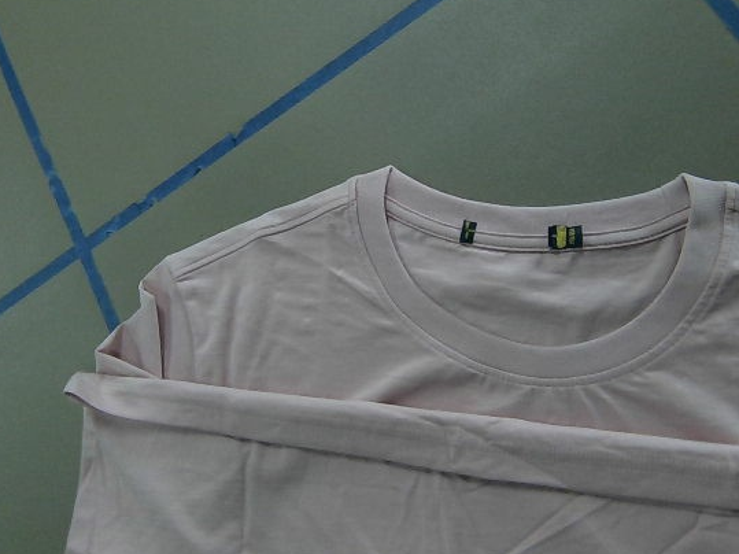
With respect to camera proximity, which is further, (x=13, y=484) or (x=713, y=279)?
(x=13, y=484)

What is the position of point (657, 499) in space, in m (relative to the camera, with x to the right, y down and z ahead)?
(0.135, 0.105, 0.296)

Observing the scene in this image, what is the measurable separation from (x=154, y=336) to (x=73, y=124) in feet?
0.539

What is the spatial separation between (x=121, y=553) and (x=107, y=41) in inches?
13.10

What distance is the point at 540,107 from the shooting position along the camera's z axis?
1.106ft

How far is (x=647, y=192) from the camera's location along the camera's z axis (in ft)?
1.027

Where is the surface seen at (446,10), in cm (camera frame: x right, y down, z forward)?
(4.4, -15.4, 36.2)

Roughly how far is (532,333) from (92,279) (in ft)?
0.923

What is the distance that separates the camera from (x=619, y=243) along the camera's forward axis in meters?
0.316

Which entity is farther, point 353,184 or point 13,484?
point 13,484

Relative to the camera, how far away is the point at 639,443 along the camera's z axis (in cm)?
30.1

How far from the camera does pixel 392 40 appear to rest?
37.0cm

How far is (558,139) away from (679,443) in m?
0.163

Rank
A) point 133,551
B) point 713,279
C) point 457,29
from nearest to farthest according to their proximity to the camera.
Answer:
point 713,279 < point 457,29 < point 133,551

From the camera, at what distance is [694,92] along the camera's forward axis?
0.312m

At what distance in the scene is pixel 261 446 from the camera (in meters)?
0.365

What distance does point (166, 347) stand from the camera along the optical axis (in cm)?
39.4

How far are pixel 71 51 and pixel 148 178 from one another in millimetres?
122

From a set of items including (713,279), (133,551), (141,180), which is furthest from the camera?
(141,180)

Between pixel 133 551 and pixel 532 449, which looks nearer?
pixel 532 449

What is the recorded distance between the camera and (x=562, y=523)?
308 millimetres

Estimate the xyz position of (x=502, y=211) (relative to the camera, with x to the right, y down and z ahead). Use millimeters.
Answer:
(71, -35, 336)
